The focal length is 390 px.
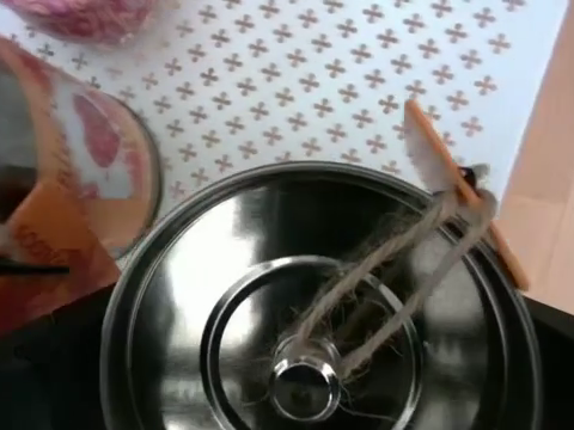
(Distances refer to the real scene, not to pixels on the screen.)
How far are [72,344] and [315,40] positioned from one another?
13.6cm

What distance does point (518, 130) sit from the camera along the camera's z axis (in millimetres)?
148

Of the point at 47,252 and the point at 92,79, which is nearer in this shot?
the point at 47,252

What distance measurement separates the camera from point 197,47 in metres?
0.16

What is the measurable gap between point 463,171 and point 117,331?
5.02 inches

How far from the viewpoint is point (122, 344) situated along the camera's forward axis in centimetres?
8.2

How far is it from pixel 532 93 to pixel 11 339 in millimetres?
175

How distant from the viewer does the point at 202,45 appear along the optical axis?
156 millimetres

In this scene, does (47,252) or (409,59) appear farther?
(409,59)

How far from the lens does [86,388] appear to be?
0.228 feet

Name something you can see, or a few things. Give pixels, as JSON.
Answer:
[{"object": "silver candle", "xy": [242, 247]}]

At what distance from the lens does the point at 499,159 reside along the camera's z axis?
149 millimetres

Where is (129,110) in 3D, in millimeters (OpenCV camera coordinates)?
(-64, -42, 153)

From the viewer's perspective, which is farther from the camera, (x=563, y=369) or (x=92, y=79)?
(x=92, y=79)

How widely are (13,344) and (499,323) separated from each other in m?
0.09

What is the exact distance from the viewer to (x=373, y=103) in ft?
0.50

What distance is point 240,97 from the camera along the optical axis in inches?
6.12

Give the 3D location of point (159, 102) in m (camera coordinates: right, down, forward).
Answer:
(-0.053, -0.047, 0.158)
